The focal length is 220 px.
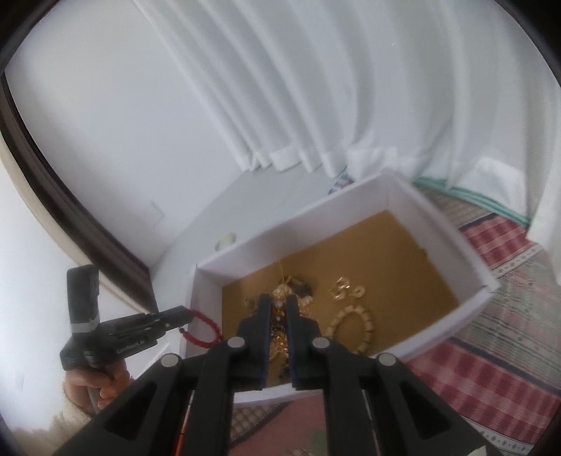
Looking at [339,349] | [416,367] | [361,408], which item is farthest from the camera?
[416,367]

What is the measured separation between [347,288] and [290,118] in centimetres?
49.9

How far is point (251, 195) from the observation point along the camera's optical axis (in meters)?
0.796

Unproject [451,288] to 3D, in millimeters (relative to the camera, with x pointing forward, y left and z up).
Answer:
(248, -274, -73)

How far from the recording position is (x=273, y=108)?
55.9cm

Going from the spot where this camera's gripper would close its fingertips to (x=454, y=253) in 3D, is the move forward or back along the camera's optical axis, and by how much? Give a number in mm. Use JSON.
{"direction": "forward", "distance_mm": 86}

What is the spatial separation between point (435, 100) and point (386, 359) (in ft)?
1.410

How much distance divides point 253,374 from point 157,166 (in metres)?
0.903

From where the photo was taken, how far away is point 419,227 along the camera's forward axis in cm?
30.7

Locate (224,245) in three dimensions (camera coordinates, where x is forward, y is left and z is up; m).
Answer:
(0.656, 0.163, -0.011)

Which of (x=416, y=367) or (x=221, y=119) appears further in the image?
(x=221, y=119)

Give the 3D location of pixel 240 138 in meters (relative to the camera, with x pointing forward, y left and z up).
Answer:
(0.823, 0.151, 0.434)

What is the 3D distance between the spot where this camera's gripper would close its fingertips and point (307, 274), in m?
0.304

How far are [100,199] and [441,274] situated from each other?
107.3 cm

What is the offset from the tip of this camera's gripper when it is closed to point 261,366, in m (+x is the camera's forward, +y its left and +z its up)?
(-0.062, 0.006, -0.008)

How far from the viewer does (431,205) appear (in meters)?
0.263

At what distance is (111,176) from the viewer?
0.641m

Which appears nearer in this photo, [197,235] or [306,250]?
[306,250]

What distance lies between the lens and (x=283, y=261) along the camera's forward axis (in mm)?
482

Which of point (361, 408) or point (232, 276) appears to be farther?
point (232, 276)

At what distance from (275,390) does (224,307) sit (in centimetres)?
29.0

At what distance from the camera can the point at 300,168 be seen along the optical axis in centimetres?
74.7

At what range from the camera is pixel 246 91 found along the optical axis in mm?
571

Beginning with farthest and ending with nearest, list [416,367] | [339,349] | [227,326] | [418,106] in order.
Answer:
1. [227,326]
2. [418,106]
3. [416,367]
4. [339,349]

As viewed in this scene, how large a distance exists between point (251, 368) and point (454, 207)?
0.475m

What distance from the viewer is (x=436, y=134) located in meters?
0.301

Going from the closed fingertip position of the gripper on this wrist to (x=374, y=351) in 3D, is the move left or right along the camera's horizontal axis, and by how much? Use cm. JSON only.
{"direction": "right", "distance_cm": 14.4}
